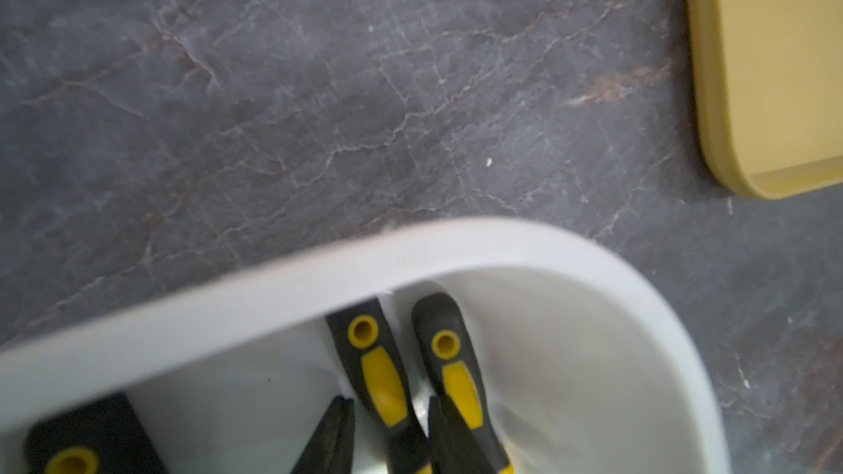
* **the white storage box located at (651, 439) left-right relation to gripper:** right
